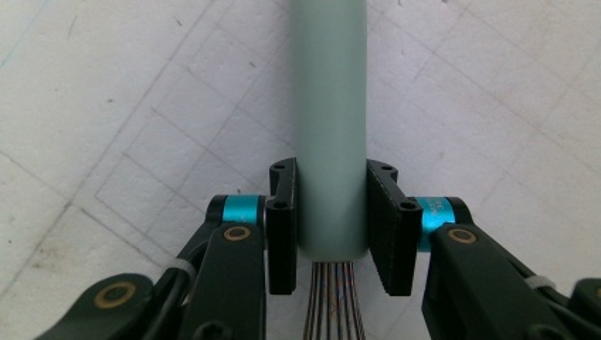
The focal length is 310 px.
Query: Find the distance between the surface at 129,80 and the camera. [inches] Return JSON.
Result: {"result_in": 4.5}
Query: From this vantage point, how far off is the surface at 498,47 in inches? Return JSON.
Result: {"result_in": 4.4}
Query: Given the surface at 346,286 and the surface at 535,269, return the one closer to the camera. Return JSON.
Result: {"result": "surface at 346,286"}
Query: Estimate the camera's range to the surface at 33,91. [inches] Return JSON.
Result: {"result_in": 4.5}
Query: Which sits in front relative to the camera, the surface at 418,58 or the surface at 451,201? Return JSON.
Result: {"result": "surface at 451,201"}
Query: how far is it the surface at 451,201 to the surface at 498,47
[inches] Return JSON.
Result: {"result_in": 2.9}
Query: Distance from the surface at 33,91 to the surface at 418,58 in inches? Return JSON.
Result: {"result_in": 5.7}
